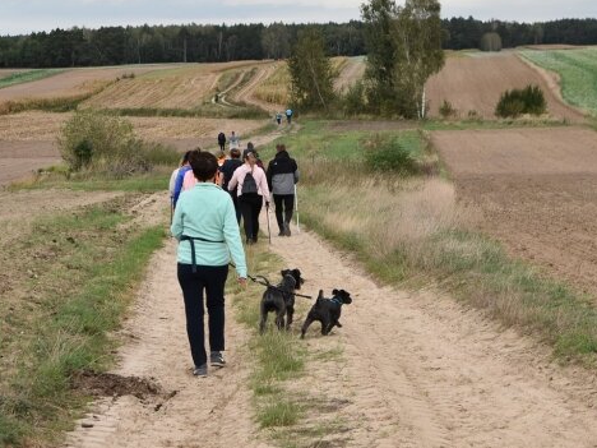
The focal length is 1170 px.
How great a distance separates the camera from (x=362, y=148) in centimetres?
4194

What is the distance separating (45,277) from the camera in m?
16.3

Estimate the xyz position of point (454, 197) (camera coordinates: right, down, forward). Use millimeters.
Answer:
(3995, -689, 30147)

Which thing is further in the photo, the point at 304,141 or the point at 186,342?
the point at 304,141

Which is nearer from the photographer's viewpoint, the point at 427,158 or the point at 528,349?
the point at 528,349

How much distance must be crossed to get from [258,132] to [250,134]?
201 cm

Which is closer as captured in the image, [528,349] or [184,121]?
[528,349]

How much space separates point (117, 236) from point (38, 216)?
415 cm

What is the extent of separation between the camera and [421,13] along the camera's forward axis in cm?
7709

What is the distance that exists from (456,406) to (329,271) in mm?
8585

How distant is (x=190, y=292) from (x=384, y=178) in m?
24.0

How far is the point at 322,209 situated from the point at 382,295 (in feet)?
32.7

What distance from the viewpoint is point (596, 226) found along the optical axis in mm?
23874

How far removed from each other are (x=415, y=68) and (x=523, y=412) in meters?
68.1

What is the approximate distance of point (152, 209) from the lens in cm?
2907

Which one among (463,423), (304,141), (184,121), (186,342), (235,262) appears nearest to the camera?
(463,423)

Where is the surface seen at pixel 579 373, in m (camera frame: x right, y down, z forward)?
(2.52, 1.34, 10.66)

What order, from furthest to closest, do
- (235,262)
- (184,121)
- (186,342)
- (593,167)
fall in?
(184,121) → (593,167) → (186,342) → (235,262)

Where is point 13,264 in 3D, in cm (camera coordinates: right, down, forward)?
(-421, 60, 1711)

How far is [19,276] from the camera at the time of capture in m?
16.1

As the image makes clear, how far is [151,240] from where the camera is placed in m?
22.3

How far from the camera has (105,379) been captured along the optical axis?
36.3ft

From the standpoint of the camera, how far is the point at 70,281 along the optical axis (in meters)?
16.3
